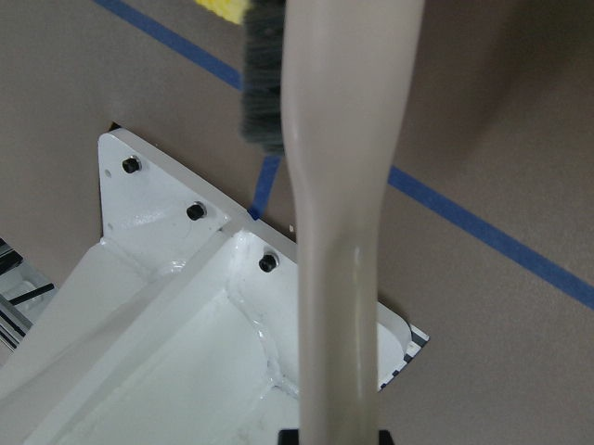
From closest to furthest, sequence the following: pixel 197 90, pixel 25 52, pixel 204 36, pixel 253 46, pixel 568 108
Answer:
pixel 253 46 → pixel 568 108 → pixel 204 36 → pixel 197 90 → pixel 25 52

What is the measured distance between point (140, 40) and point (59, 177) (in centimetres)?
20.2

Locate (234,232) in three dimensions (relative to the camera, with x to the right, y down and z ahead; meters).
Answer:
(-0.040, 0.007, 0.266)

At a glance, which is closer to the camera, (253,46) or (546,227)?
(253,46)

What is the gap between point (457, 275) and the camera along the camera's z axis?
0.724 ft

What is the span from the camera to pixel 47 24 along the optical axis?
11.74 inches

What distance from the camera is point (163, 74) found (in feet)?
0.859

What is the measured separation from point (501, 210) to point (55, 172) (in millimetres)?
382

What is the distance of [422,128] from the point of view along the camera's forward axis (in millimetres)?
192

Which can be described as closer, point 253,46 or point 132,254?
point 253,46

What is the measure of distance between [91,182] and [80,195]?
0.033m

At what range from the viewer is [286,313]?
11.52 inches

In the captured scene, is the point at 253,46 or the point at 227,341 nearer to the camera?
the point at 253,46

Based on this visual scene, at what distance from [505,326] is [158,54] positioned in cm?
24.7

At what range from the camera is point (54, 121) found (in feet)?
1.170

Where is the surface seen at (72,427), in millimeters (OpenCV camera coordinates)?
(-119, 109, 225)

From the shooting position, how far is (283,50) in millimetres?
99

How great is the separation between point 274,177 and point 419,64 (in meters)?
0.107

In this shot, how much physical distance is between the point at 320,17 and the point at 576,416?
0.243m

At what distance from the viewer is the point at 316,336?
0.096 metres

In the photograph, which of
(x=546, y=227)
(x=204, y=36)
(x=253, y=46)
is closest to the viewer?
(x=253, y=46)

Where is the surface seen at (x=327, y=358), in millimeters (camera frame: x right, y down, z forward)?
(6, 30, 95)

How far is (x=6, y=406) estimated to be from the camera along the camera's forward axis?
0.817 feet
